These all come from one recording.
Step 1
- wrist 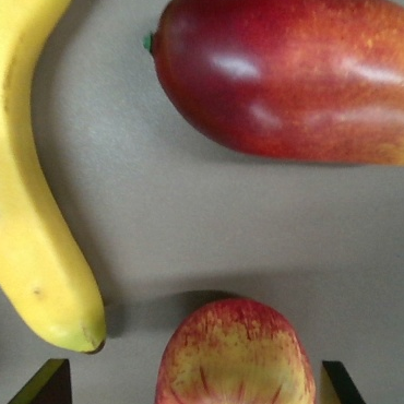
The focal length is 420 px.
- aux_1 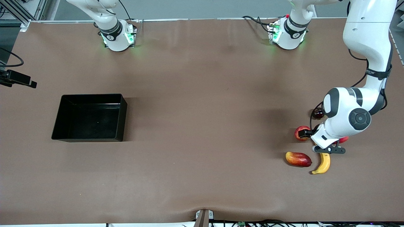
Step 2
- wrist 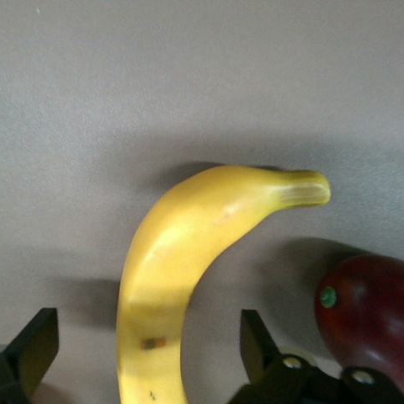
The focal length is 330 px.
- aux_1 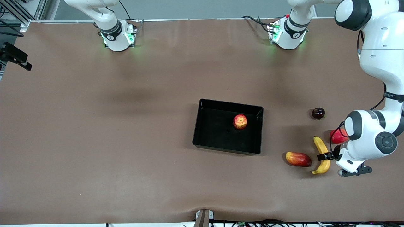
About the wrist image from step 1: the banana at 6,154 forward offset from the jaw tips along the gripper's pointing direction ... 0.6 in
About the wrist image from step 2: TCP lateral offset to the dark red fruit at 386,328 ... 3.8 in to the right
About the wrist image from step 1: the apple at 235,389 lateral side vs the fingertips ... right
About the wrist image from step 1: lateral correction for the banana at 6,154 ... left
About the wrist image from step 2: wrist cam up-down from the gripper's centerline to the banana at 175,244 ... 1.8 in up
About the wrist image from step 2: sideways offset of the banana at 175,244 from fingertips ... 0.5 in to the right
